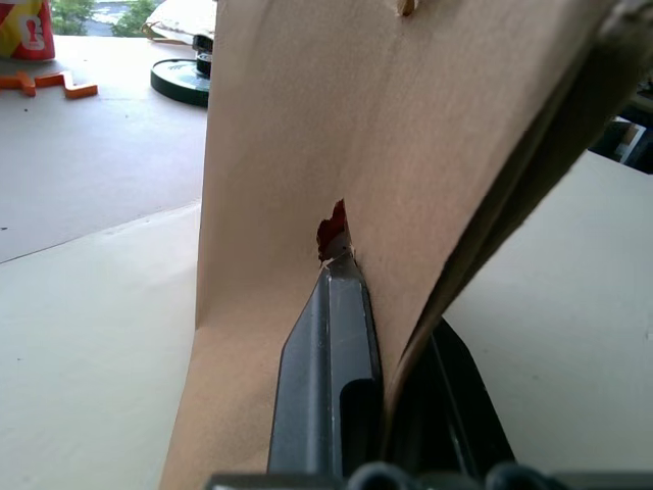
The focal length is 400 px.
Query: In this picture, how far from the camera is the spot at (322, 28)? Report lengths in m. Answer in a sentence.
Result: It's 0.109 meters away.
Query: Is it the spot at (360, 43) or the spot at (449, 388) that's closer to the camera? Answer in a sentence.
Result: The closer one is the spot at (449, 388).
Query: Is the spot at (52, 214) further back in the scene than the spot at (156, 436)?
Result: Yes
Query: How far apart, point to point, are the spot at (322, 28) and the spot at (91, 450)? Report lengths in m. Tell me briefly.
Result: 0.145 meters
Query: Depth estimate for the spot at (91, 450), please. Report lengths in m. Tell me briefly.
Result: Depth: 0.126 meters.
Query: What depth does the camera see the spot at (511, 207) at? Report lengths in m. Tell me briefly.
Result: Somewhere near 0.066 meters.
